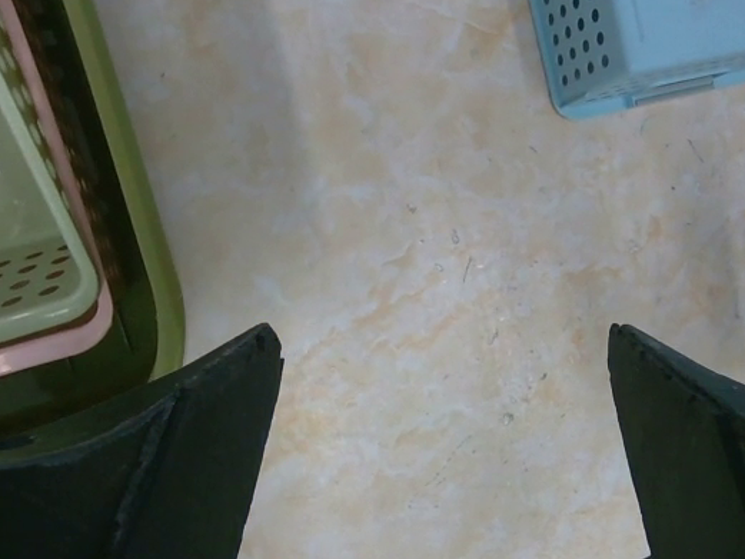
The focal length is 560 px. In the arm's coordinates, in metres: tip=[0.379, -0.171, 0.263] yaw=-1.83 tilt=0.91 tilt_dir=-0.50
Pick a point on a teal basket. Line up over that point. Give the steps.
Teal basket: at (652, 13)
Going straight down, the gripper lands at: (345, 299)
Error right in the picture: about 0.183 m
Error up in the picture: about 0.181 m
Picture right, in the arm's axes = (cos(yaw), sin(yaw)) = (cos(-1.83), sin(-1.83)) = (-0.256, -0.967)
Picture up, in the arm's axes = (-sin(yaw), cos(yaw)) = (0.967, -0.256)
Move = error right * picture right + error up * picture up = 0.183 * (-0.256, -0.967) + 0.181 * (0.967, -0.256) = (0.128, -0.223) m
Goal = tip + move = (0.379, -0.171) + (0.128, -0.223) = (0.507, -0.394) m
Length of the move = sqrt(0.128^2 + (-0.223)^2) = 0.257 m
Lined up already (within 0.02 m)? 0.257 >= 0.02, so no
